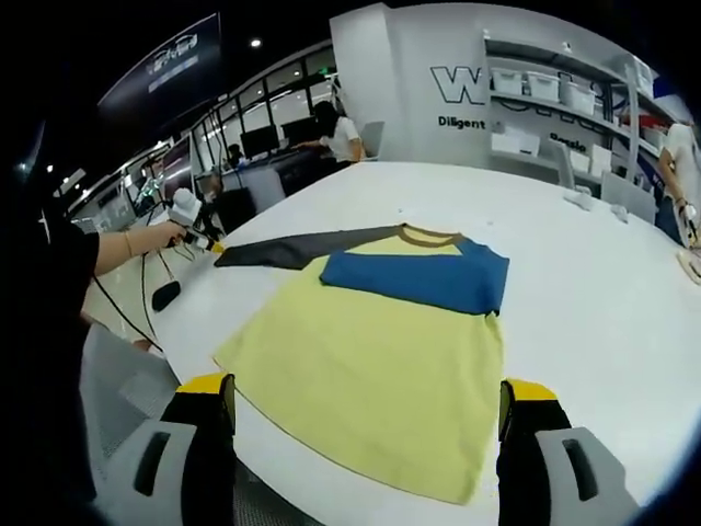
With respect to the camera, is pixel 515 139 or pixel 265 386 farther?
pixel 515 139

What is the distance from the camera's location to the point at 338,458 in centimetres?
17.1

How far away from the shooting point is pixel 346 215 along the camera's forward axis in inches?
23.42

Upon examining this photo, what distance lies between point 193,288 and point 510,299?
0.635m

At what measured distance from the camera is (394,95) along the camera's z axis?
1.899 metres

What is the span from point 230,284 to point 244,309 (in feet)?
0.344

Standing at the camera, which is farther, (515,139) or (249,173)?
(249,173)

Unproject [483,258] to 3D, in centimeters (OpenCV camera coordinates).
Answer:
(21.3, -2.9, 36.9)

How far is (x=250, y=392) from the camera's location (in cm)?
23.4

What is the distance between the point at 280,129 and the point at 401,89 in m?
2.438

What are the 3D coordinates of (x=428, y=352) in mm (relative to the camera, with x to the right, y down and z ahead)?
(77, 92, 254)

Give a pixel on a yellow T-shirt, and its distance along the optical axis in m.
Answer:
[372, 362], 0.256 m

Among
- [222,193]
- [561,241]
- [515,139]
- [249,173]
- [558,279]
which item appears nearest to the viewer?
[558,279]

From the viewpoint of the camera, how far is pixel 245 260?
48.4cm

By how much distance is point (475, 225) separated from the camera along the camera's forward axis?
0.475 m

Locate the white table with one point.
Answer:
(592, 297)

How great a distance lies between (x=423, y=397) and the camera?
0.698 feet

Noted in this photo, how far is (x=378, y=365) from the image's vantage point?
251 mm

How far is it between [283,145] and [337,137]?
1.865 meters
